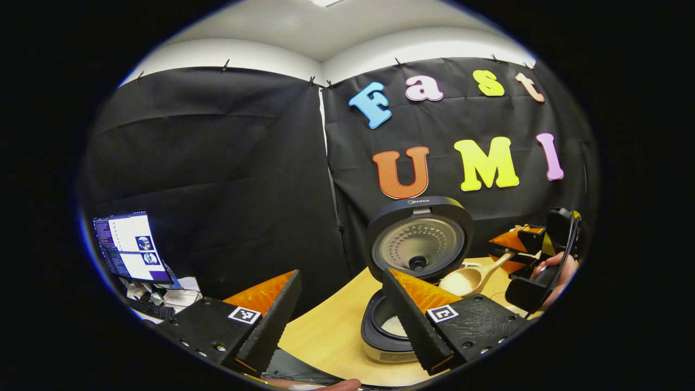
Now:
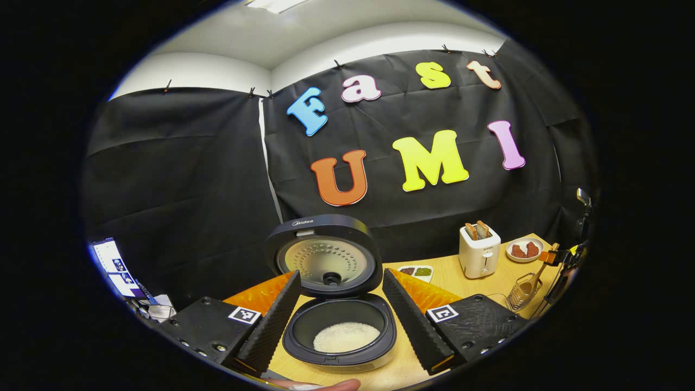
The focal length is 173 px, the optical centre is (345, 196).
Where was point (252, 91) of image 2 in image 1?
[312, 80]
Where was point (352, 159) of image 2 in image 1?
[415, 154]
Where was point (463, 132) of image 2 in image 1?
[516, 140]
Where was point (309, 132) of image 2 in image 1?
[372, 125]
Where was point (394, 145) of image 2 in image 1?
[455, 146]
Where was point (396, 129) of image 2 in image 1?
[457, 131]
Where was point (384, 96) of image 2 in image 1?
[446, 98]
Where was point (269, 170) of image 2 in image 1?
[328, 157]
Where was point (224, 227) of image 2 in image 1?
[277, 209]
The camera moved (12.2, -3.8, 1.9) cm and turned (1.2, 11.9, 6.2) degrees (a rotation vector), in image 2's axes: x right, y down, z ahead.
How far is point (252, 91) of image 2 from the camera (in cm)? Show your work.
In image 1: (312, 80)
Lens distortion: too large to triangulate
Depth by eye ≈ 87.5 cm
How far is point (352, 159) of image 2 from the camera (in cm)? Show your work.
In image 1: (415, 154)
Lens distortion: too large to triangulate
Depth by eye ≈ 86.0 cm
